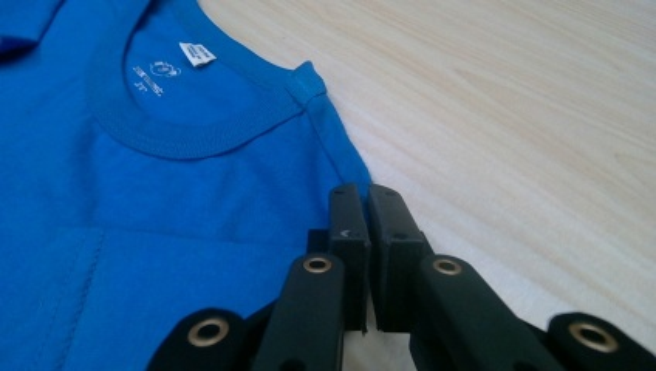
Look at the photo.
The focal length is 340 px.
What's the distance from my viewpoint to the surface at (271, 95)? roughly 144 millimeters
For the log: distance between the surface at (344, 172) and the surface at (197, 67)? roughly 102 millimeters
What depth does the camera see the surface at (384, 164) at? roughly 130 millimeters
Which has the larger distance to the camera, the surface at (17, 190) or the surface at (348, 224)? the surface at (17, 190)
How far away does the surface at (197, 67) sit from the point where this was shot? roughly 163 millimeters
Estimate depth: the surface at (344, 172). roughly 110 millimeters
